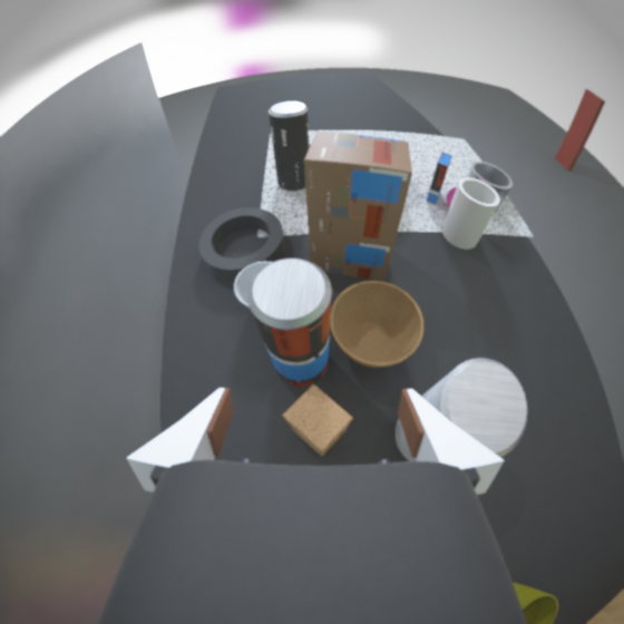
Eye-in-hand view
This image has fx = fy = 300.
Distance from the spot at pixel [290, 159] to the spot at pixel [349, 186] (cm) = 19
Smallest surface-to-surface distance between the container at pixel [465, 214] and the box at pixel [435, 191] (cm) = 4
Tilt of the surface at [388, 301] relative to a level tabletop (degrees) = 62
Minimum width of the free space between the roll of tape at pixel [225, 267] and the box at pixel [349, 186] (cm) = 4
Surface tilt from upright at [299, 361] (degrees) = 0
